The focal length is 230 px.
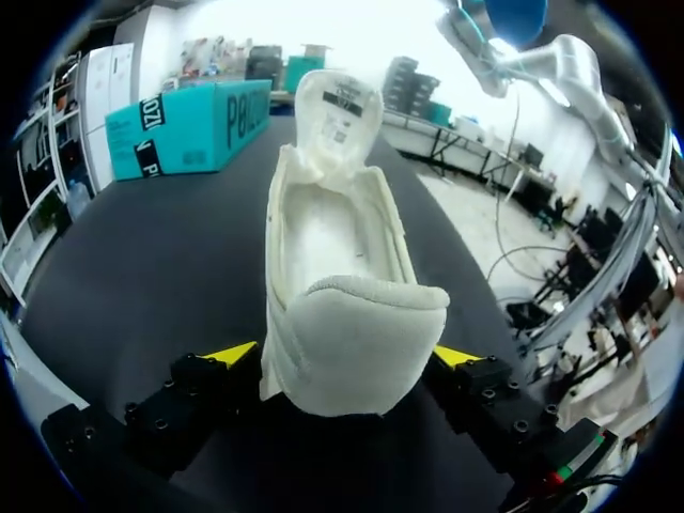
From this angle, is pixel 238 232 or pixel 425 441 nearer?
pixel 425 441

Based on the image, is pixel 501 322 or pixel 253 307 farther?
pixel 501 322

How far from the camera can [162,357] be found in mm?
121

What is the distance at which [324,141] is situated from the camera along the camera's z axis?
159 mm

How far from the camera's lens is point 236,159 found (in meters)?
0.37

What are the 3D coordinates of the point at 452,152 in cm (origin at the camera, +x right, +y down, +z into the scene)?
(168.7, -167.6, 286.6)

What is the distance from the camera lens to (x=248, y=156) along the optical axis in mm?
390

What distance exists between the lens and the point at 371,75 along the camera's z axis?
207.1 centimetres

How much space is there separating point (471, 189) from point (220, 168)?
3.31 m

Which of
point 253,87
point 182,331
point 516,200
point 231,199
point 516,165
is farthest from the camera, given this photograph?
point 516,200

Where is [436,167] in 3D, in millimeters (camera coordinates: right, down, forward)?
(1425, -1429, 2990)

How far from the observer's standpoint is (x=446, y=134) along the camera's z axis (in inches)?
104.77

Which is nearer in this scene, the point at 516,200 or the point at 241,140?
the point at 241,140

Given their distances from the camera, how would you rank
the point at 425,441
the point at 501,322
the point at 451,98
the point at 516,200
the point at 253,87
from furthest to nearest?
the point at 516,200, the point at 451,98, the point at 253,87, the point at 501,322, the point at 425,441

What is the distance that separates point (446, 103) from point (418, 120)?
698 mm

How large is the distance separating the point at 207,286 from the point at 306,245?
9.8 centimetres

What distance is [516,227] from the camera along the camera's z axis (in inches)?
91.20

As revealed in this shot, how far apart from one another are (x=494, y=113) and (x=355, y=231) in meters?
3.80

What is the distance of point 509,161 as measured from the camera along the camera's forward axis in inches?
108.92

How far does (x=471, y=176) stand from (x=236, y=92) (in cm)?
385.9

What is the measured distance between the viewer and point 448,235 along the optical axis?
1.017ft

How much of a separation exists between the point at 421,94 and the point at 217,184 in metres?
2.73

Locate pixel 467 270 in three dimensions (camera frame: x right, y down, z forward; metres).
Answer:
(0.162, 0.012, 0.261)
